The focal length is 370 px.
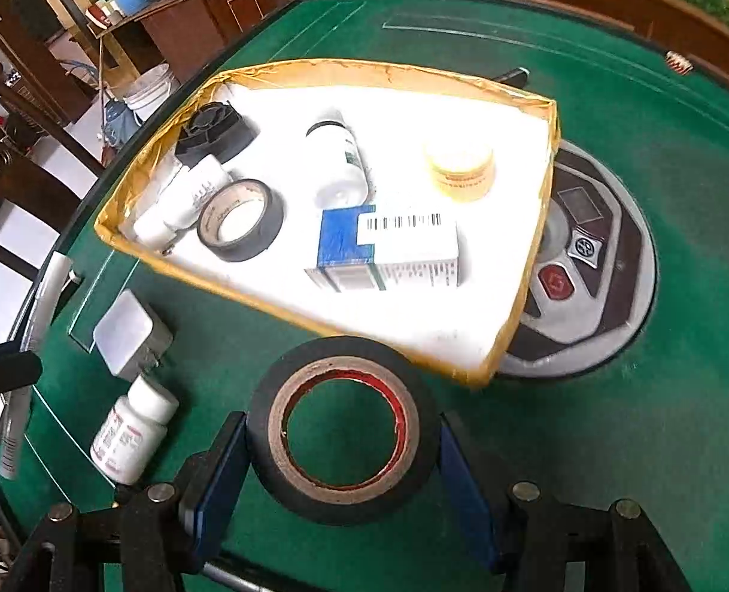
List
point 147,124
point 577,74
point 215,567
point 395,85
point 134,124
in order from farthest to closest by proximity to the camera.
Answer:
1. point 134,124
2. point 147,124
3. point 577,74
4. point 395,85
5. point 215,567

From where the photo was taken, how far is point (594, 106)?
0.820 feet

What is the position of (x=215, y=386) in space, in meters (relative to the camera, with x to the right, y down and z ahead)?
(-0.087, 0.052, 0.198)

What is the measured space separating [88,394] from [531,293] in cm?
31.0

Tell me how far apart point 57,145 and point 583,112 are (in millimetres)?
3855

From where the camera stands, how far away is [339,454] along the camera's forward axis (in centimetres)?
17.0

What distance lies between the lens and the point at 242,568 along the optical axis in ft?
0.461

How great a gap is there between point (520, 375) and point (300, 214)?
16.4cm

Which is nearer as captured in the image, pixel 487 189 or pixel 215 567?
pixel 215 567

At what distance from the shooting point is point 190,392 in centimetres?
19.9

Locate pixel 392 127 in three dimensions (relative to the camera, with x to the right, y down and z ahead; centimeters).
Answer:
(2.1, -12.1, 24.4)

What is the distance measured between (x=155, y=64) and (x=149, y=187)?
1.996 m

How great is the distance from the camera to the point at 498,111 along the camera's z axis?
0.212m

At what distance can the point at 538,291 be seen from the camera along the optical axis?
7.39 inches

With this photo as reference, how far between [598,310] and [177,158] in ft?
1.046

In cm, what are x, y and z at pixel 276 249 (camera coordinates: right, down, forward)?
(-5.5, -3.0, 22.6)

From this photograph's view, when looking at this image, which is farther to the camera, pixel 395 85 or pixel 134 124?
pixel 134 124

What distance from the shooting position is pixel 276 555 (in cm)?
15.0

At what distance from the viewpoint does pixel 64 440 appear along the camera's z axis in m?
0.199

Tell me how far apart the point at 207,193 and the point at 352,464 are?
0.199 meters

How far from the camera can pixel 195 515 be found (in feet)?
0.208

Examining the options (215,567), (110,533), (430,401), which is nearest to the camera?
(110,533)

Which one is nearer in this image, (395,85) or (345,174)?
(345,174)
